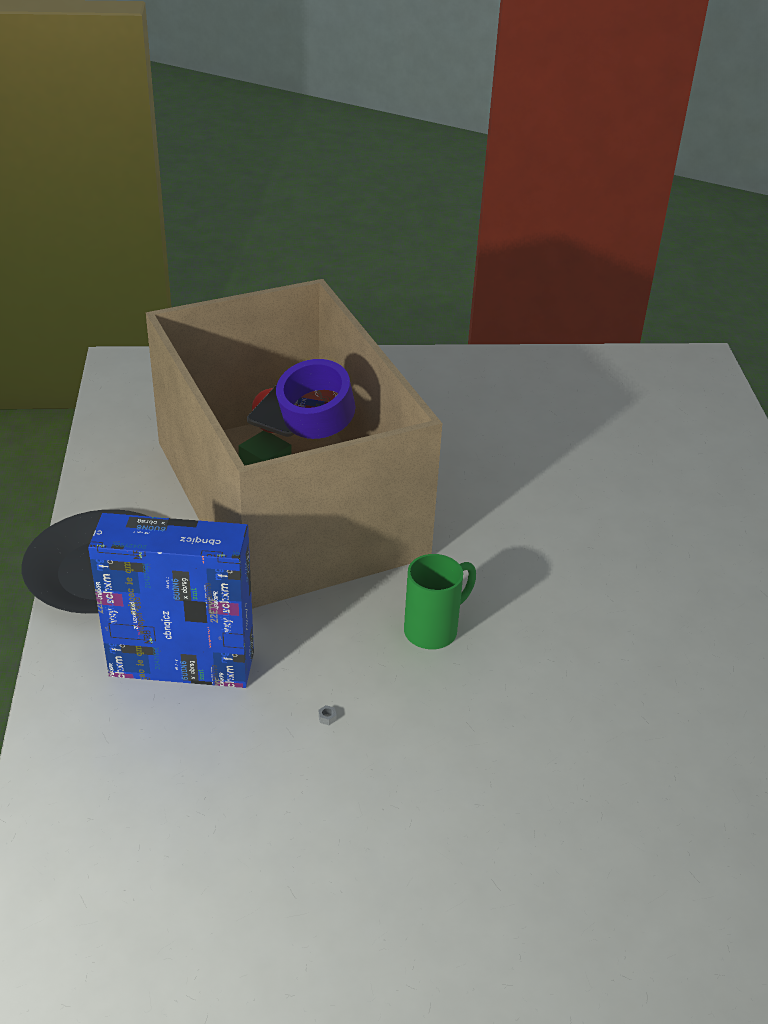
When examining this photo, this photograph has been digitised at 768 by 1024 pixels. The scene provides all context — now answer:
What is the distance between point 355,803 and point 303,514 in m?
0.357

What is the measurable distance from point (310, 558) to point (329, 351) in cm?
37.6

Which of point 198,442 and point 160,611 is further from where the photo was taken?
point 198,442

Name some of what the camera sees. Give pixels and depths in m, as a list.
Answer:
- box (174,599): 1.344 m

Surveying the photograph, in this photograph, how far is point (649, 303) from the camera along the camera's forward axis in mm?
3968

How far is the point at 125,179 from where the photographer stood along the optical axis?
117.09 inches

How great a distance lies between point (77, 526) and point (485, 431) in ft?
2.039

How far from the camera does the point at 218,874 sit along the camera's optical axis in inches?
48.63

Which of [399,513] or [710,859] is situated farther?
[399,513]

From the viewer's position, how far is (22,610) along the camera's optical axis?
9.133ft

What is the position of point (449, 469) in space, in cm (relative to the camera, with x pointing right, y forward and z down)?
(9.5, 176.6, -6.2)

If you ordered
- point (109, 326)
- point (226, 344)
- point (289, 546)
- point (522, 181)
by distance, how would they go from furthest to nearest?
point (109, 326) > point (522, 181) > point (226, 344) > point (289, 546)

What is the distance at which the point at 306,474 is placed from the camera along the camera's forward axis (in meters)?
1.433

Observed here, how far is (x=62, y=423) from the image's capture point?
3.343m

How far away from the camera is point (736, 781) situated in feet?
4.429

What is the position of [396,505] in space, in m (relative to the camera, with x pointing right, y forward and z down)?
(0.016, 1.529, -0.008)

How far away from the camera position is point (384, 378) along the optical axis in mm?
1588

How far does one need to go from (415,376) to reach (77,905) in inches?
40.39
